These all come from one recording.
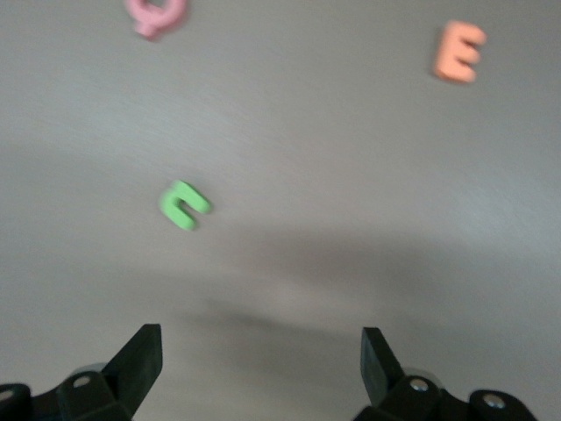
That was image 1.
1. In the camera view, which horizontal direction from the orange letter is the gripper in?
left
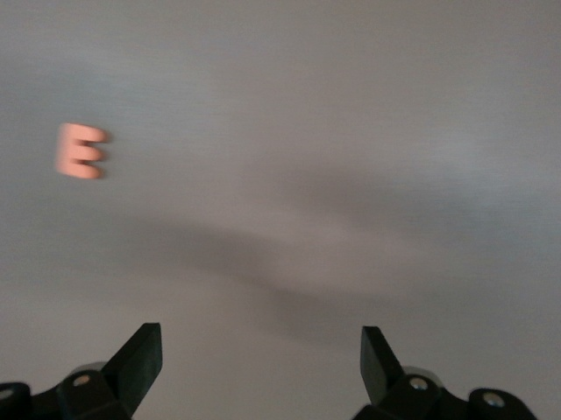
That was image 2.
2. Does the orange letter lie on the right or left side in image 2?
left
